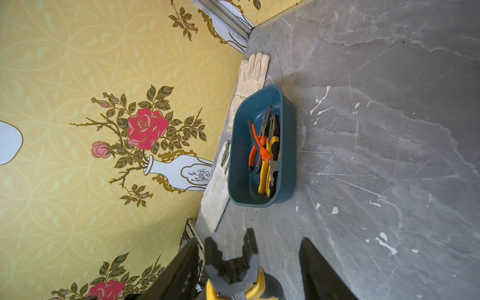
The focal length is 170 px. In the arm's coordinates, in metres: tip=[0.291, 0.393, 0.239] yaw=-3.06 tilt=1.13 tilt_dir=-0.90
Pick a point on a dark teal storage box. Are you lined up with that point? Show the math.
Dark teal storage box: at (244, 181)
Going straight down, the gripper lands at: (373, 235)
Offset right in the picture: about -0.241 m
Offset up in the picture: about 0.106 m
Picture right, in the arm's axes = (cos(yaw), sin(yaw)) = (cos(-3.06), sin(-3.06)) = (-0.997, -0.082)
Picture up, in the arm's axes = (-sin(yaw), cos(yaw)) = (0.082, -0.997)
Move = offset right * picture right + offset up * picture up = -0.241 * (-0.997, -0.082) + 0.106 * (0.082, -0.997) = (0.249, -0.086) m
Goal = tip + move = (0.291, 0.393) + (0.249, -0.086) = (0.540, 0.307) m
Distance to move = sqrt(0.249^2 + (-0.086)^2) = 0.263 m
Lined up (within 0.02 m)? 0.263 >= 0.02, so no
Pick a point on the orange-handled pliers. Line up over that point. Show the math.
Orange-handled pliers: at (264, 129)
Going straight down, the gripper lands at: (373, 235)
Offset right in the picture: about -0.168 m
Offset up in the picture: about 0.215 m
Picture right, in the arm's axes = (cos(yaw), sin(yaw)) = (cos(-3.06), sin(-3.06)) = (-0.997, -0.082)
Picture up, in the arm's axes = (-sin(yaw), cos(yaw)) = (0.082, -0.997)
Move = offset right * picture right + offset up * picture up = -0.168 * (-0.997, -0.082) + 0.215 * (0.082, -0.997) = (0.185, -0.201) m
Goal = tip + move = (0.291, 0.393) + (0.185, -0.201) = (0.476, 0.192) m
Distance to move = sqrt(0.185^2 + (-0.201)^2) = 0.273 m
Lined up to begin with (within 0.02 m)? 0.273 >= 0.02, so no
